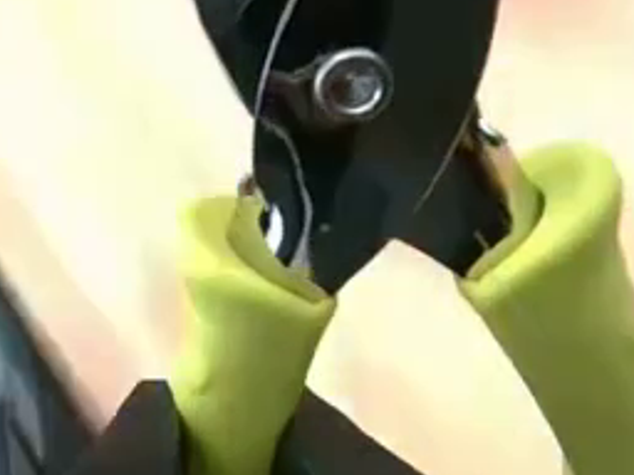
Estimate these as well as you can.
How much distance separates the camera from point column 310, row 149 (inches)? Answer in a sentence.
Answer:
Point column 310, row 149 has a depth from the camera of 3.3 in.
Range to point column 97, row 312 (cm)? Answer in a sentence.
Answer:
Looking through the camera, point column 97, row 312 is about 42.0 cm away.
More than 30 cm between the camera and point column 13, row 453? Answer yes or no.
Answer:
yes
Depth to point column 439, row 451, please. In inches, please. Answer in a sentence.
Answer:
The depth of point column 439, row 451 is 12.9 in.
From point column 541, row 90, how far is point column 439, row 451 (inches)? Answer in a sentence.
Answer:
The distance separating point column 541, row 90 and point column 439, row 451 is roughly 5.7 in.
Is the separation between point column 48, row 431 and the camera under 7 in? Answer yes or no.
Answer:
no
